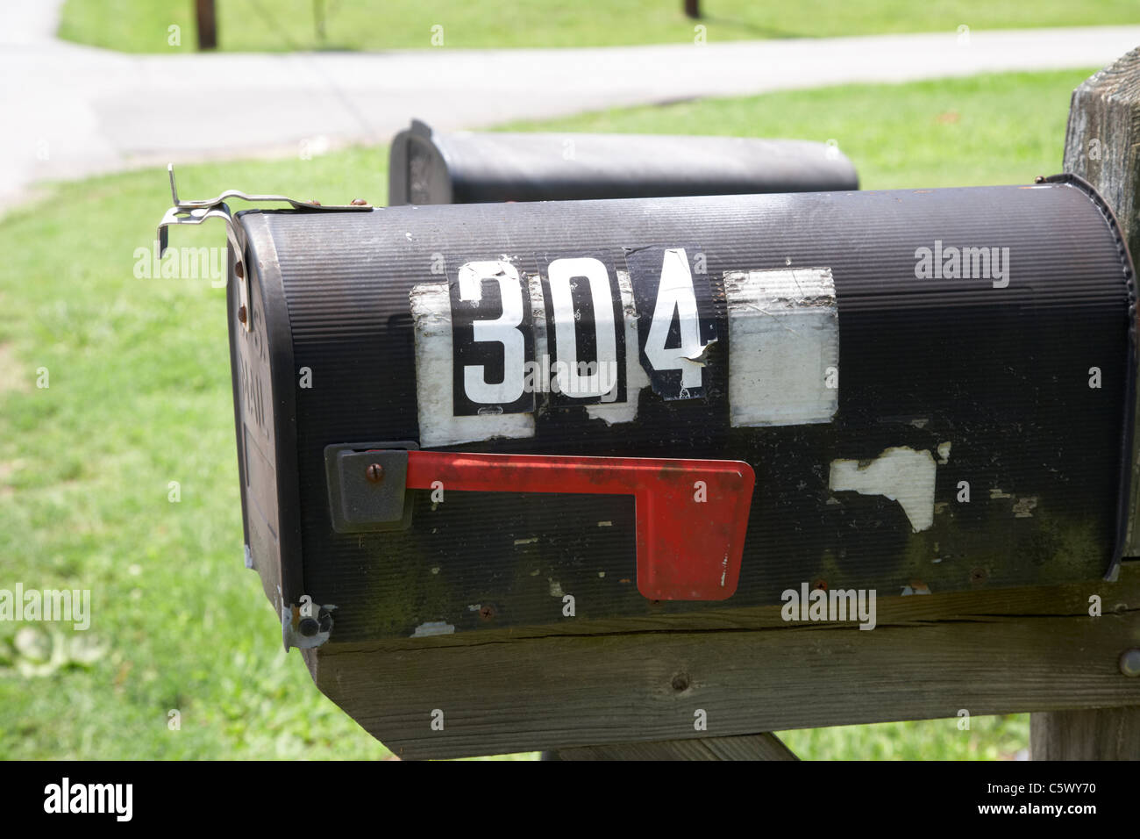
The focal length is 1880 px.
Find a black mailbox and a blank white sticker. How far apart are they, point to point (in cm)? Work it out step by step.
Black mailbox: pixel (603, 164), depth ≈ 166.6 cm
Blank white sticker: pixel (782, 347), depth ≈ 104.8 cm
Offset across the image ≈ 20.5 cm
Depth offset = 166.6 - 104.8 = 61.8 cm
Straight-line distance = √(offset across the image² + depth offset²) = √(20.5² + 61.8²) = 65.1 cm
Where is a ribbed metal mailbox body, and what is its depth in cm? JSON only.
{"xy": [778, 387], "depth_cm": 105.3}
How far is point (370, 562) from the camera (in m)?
1.034
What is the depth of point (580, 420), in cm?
103.5
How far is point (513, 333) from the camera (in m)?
1.019
